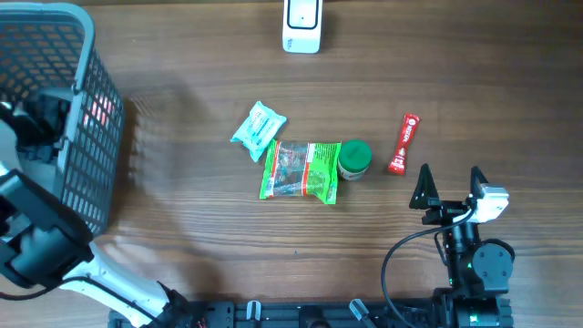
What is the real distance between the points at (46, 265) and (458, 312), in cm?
57.2
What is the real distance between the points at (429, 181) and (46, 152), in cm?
69.9
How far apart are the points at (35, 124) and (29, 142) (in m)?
0.034
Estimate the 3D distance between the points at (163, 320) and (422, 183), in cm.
49.3
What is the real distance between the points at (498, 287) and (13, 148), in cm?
71.0
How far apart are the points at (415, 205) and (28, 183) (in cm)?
56.5
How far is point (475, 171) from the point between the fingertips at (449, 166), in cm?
4.9
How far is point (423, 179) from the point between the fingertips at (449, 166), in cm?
5.7
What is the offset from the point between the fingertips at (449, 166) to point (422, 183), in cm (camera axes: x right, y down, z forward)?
-5.2, 3.0, -1.1
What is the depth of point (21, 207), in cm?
47.0
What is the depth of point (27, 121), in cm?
72.3
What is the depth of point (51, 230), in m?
0.493
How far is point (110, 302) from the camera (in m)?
0.597
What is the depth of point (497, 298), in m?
0.646
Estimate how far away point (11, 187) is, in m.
0.464
